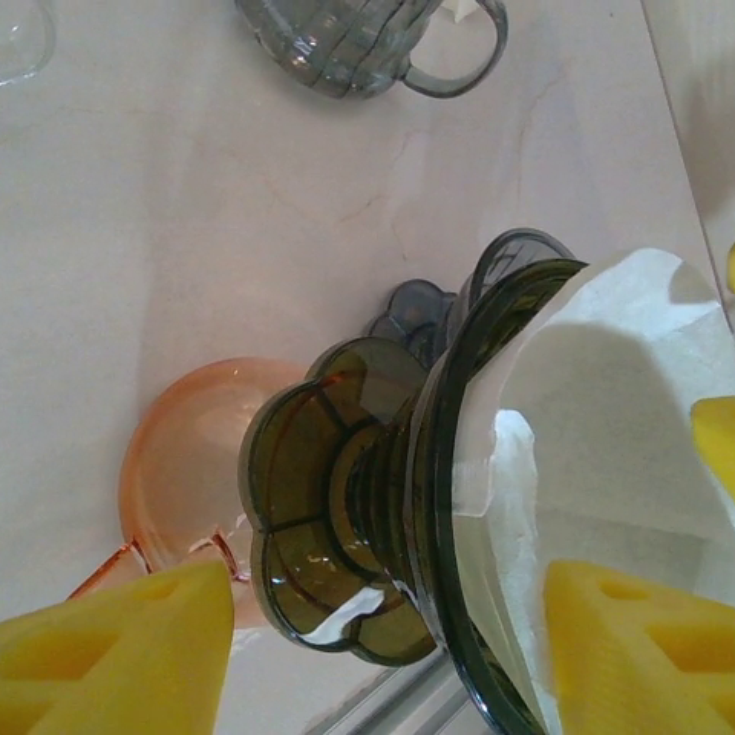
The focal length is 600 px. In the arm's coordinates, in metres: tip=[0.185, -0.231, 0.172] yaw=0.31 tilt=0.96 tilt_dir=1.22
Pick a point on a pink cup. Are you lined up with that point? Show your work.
Pink cup: at (187, 460)
Where the gripper would land if lowered vertically: (92, 555)
Error right in the picture ≈ 0.029 m
Error up in the picture ≈ 0.035 m
Picture right, in the arm's axes = (cos(yaw), sin(yaw)) = (cos(0.31), sin(0.31)) = (0.952, 0.305)
Picture up, in the arm's axes = (-sin(yaw), cos(yaw)) = (-0.305, 0.952)
Move = error right × picture right + error up × picture up = 0.029 × (0.952, 0.305) + 0.035 × (-0.305, 0.952) = (0.017, 0.042) m
Target = tip + move = (0.185, -0.231) + (0.017, 0.042) = (0.202, -0.189) m
Distance to move = √(0.017² + 0.042²) = 0.045 m
Lined up (within 0.02 m)? 0.045 ≥ 0.02, so no
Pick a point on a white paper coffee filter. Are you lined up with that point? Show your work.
White paper coffee filter: at (608, 414)
Where the gripper would land if lowered vertically: (92, 555)
Error right in the picture ≈ 0.066 m
Error up in the picture ≈ 0.035 m
Picture right, in the arm's axes = (cos(yaw), sin(yaw)) = (cos(0.31), sin(0.31)) = (0.952, 0.305)
Picture up, in the arm's axes = (-sin(yaw), cos(yaw)) = (-0.305, 0.952)
Move = error right × picture right + error up × picture up = 0.066 × (0.952, 0.305) + 0.035 × (-0.305, 0.952) = (0.052, 0.053) m
Target = tip + move = (0.185, -0.231) + (0.052, 0.053) = (0.237, -0.178) m
Distance to move = √(0.052² + 0.053²) = 0.074 m
Lined up (within 0.02 m)? 0.074 ≥ 0.02, so no
